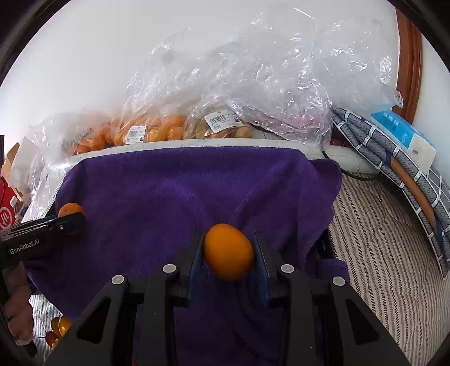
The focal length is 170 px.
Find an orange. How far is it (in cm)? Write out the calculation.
Position in the image: (227, 249)
Edges: (210, 269), (244, 235)
Apparent size = √((244 - 210)² + (269 - 235)²) = 48 px
Actual size ≈ 2.8 cm
Depth = focal length · actual size / apparent size = 170 · 2.8 / 48 = 9.9 cm
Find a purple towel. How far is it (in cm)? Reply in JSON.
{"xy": [144, 202], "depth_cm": 18.1}
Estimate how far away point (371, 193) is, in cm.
17.9
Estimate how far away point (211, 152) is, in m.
0.19
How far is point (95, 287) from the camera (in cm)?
11.0
